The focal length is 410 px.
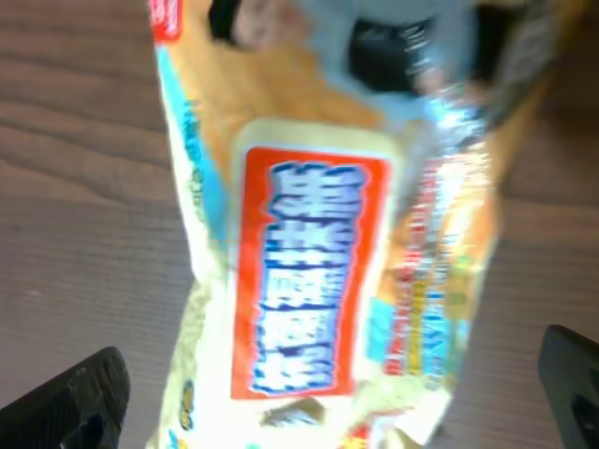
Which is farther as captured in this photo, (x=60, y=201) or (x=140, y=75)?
(x=60, y=201)

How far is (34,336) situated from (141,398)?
0.068 m

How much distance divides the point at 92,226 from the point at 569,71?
20.1cm

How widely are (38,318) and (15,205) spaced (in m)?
0.063

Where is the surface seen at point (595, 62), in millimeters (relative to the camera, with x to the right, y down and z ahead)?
(95, -52, 123)

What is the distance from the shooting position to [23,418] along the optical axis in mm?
64

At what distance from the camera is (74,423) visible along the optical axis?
0.246ft

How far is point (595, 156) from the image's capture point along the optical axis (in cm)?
13.1

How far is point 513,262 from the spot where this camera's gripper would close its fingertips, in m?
0.096

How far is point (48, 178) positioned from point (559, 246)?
217 mm

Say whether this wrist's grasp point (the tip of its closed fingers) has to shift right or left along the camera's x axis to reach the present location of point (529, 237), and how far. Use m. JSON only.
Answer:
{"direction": "right", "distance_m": 0.081}

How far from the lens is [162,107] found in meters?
0.164

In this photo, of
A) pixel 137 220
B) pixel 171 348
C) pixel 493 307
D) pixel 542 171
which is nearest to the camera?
pixel 542 171

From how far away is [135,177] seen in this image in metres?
0.178

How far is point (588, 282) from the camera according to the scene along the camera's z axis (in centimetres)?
14.5

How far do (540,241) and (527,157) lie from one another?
1.26 inches

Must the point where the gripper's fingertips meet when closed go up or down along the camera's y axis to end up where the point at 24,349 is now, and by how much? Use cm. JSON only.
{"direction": "down", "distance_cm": 3.5}

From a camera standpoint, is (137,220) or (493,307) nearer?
(493,307)

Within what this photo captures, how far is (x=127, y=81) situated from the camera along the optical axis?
16.4 centimetres

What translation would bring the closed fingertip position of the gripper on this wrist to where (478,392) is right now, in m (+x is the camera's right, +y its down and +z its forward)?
(0.073, 0.038, 0.076)

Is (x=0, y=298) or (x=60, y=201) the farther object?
(x=0, y=298)

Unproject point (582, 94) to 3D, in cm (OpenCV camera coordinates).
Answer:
(9.3, -4.3, 12.6)

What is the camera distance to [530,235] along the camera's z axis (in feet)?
0.475

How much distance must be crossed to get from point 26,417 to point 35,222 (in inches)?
6.38

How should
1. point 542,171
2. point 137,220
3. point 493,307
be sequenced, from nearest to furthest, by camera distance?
point 542,171, point 493,307, point 137,220

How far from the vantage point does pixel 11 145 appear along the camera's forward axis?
18.8cm

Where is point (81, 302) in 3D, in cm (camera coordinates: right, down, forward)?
(-11.0, 3.9, 20.9)
